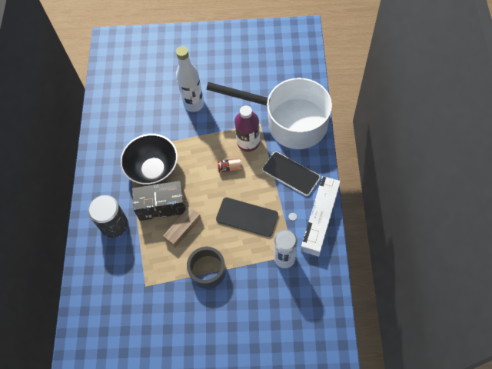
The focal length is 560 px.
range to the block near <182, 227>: 1.41m.
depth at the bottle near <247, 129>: 1.43m.
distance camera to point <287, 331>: 1.32m.
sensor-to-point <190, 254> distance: 1.36m.
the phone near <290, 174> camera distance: 1.49m.
